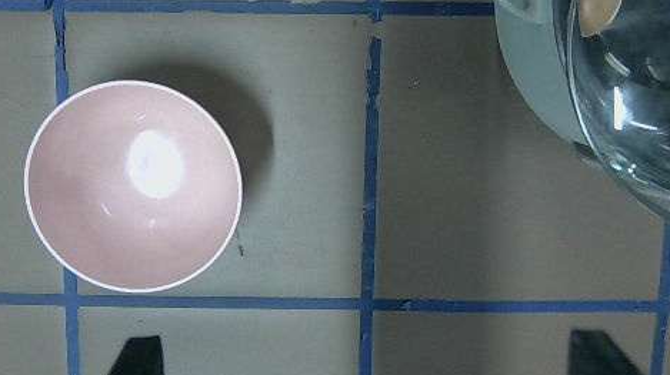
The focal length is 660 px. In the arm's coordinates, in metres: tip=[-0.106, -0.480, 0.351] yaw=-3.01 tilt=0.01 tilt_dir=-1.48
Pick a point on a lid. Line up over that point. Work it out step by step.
Lid: pixel (663, 32)
Going straight down, the gripper lands at: (329, 138)
Gap right in the image ≈ 0.237 m
Gap up in the image ≈ 0.078 m
Image right, in the arm's axes = (cos(yaw), sin(yaw)) = (cos(-3.01), sin(-3.01)) = (-0.991, -0.131)
Image up, in the arm's axes = (-sin(yaw), cos(yaw)) = (0.131, -0.991)
Move = gap right * image right + gap up * image up = 0.237 * (-0.991, -0.131) + 0.078 * (0.131, -0.991) = (-0.225, -0.108) m
Goal = tip + move = (-0.106, -0.480) + (-0.225, -0.108) = (-0.331, -0.588) m
Length of the move = sqrt((-0.225)^2 + (-0.108)^2) = 0.250 m
Lined up to begin with (within 0.02 m)? 0.250 >= 0.02, so no
